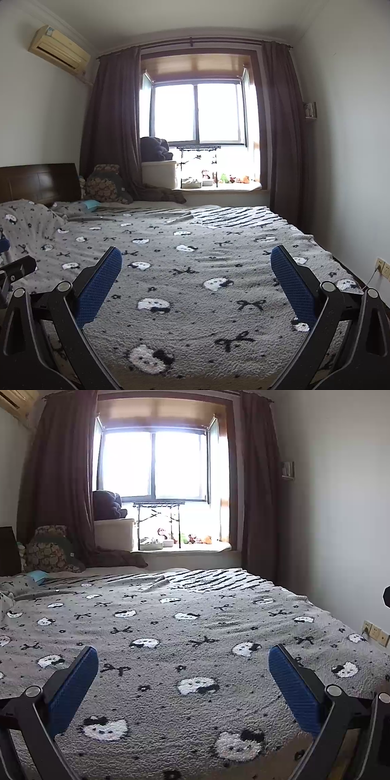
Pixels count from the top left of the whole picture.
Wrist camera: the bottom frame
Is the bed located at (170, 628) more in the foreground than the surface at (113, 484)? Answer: yes
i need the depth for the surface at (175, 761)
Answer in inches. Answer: 10.2 in
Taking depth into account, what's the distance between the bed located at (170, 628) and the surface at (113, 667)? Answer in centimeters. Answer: 27.0 cm
